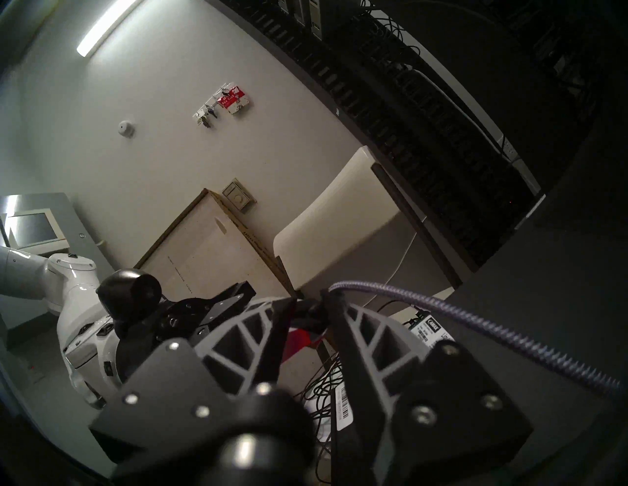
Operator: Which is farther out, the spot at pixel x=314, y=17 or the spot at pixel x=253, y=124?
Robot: It would be the spot at pixel x=253, y=124.
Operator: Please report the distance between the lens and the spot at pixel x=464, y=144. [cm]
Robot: Its depth is about 81 centimetres.
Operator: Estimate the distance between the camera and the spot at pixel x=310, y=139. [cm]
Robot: Around 99 centimetres.
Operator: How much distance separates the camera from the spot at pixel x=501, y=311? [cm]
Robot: 14 centimetres.
